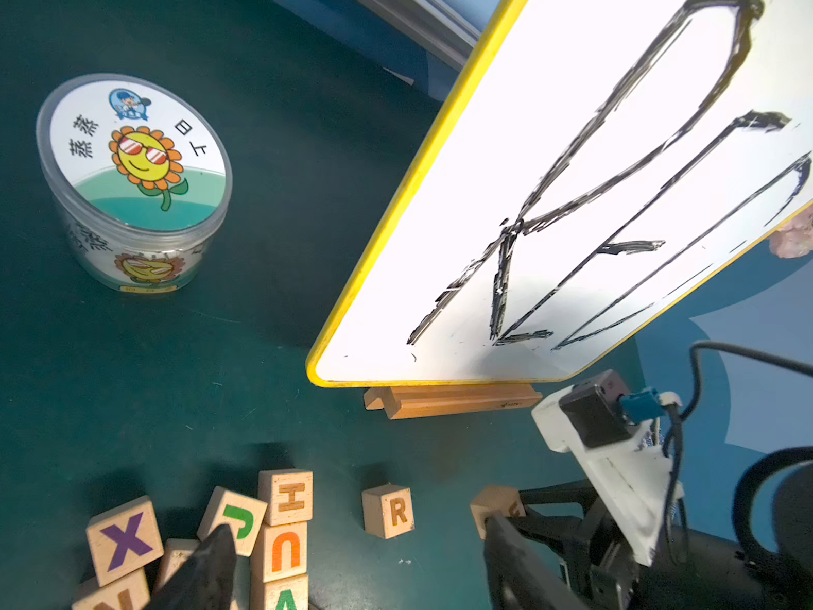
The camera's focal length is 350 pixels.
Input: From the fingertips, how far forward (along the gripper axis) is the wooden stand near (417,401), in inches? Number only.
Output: 6.0
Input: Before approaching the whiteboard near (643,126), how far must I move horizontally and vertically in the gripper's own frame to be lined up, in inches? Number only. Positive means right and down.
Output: 5.1, -3.7
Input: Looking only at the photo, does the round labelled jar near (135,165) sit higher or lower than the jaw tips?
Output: higher
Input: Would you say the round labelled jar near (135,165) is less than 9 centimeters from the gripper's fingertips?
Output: no
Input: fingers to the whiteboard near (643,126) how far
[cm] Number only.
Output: 19.7
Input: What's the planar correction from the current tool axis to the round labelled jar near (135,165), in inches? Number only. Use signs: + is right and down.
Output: -4.2, -3.1
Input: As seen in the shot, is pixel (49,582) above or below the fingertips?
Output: below
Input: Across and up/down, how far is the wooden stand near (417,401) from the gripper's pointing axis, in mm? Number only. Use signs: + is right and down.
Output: 46, 77
